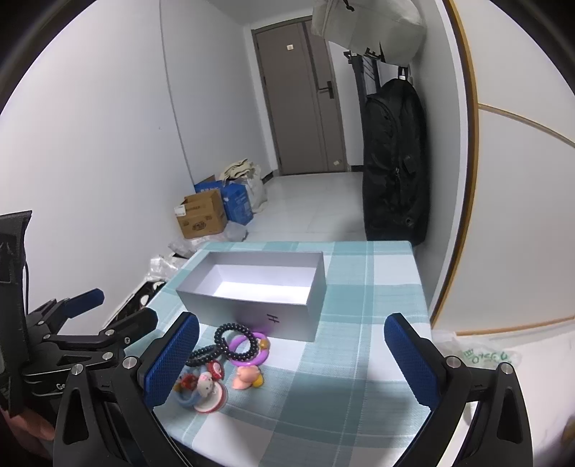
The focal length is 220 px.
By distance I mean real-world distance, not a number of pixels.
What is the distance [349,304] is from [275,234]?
113.0cm

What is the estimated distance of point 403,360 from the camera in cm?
7.8

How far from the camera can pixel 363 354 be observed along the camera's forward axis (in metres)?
0.211

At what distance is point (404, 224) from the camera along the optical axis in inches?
17.81

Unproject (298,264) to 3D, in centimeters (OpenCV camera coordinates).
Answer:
(0.8, 2.1, 30.4)

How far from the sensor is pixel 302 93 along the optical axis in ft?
6.620

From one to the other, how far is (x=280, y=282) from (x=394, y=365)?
199 millimetres

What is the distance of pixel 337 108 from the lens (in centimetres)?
201.7

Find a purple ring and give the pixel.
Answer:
[264, 357]

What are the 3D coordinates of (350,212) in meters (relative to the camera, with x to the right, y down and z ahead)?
(0.404, -0.259, 1.490)

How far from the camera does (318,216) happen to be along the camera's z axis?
1.501 metres

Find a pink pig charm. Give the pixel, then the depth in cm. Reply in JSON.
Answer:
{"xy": [246, 379], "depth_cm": 19.1}

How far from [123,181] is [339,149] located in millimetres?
2141

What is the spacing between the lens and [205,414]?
16.9cm

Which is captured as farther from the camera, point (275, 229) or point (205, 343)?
point (275, 229)

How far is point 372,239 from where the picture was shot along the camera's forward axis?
1.871 ft

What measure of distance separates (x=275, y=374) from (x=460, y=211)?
37.9 cm

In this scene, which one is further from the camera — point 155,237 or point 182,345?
point 155,237

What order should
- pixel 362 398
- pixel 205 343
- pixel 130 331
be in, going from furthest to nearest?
pixel 205 343
pixel 362 398
pixel 130 331
